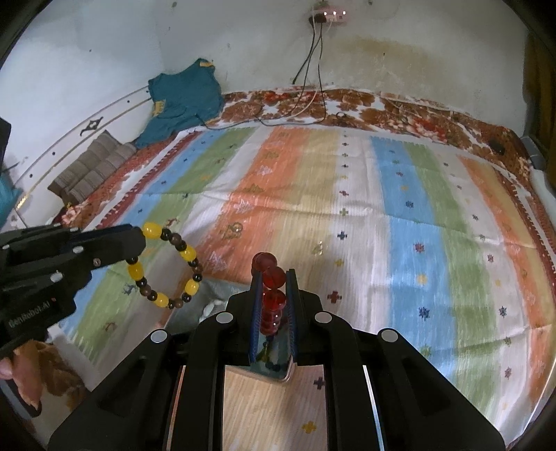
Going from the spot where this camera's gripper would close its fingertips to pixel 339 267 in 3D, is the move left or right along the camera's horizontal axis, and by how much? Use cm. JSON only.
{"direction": "right", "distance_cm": 9.0}

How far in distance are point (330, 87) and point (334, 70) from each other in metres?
0.091

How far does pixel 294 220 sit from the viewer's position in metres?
0.375

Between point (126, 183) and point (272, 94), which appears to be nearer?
point (126, 183)

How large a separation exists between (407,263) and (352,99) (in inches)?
30.43

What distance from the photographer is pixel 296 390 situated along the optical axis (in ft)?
0.615

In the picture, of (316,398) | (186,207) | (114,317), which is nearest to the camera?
(316,398)

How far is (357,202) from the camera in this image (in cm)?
38.7

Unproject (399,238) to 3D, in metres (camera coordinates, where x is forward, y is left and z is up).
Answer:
(0.317, -0.204, -0.020)

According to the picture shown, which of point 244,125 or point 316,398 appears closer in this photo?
point 316,398

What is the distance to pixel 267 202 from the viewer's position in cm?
41.7

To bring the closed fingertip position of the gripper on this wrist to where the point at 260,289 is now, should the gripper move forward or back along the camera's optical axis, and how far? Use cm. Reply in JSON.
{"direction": "back", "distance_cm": 2.7}

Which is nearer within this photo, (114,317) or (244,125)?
(114,317)

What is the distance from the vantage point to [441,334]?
20.1 centimetres

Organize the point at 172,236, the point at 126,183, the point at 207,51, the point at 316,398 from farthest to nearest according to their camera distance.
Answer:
the point at 207,51
the point at 126,183
the point at 316,398
the point at 172,236

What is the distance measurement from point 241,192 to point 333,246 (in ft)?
0.742

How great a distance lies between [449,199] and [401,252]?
0.237 metres

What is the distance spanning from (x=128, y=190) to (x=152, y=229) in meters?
0.553

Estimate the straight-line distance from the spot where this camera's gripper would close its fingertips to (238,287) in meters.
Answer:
0.120

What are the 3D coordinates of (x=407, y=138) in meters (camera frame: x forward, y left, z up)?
(0.587, -0.444, 0.300)

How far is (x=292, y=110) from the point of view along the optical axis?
29.94 inches

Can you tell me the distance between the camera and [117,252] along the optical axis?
0.099 m

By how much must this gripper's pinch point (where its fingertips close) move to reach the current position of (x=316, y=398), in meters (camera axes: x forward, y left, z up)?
(0.046, -0.042, -0.152)

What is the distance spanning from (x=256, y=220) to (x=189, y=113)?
732 mm

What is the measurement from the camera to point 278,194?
43.0 cm

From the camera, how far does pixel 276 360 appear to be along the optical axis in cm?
21.4

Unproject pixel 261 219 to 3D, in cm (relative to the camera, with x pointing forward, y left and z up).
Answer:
(38.6, 2.9, 1.3)
